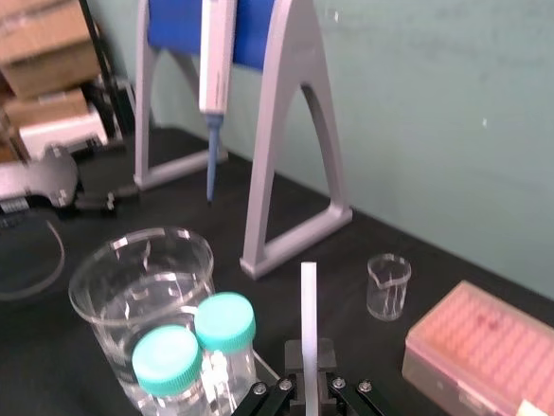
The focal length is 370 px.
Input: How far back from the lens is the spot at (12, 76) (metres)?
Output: Approximately 1.480 m.
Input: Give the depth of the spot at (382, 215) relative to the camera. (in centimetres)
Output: 84.6 cm or so.
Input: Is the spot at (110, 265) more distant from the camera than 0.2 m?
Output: yes
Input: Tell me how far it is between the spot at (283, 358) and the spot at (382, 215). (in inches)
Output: Straight line: 23.0 in.
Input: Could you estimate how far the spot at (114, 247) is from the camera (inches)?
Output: It's 11.2 in away.
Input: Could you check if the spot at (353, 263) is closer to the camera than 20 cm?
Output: no
